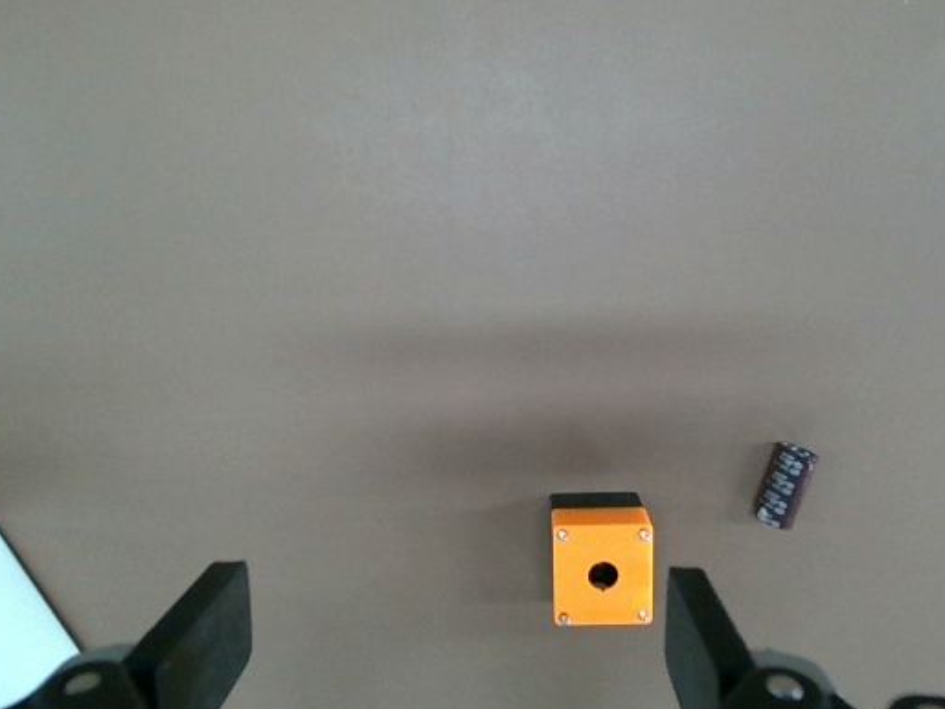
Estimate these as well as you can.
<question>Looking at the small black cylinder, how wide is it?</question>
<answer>Approximately 3.3 centimeters</answer>
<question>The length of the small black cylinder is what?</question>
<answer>Approximately 6.7 centimeters</answer>
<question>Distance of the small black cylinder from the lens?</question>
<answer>Approximately 53.8 centimeters</answer>
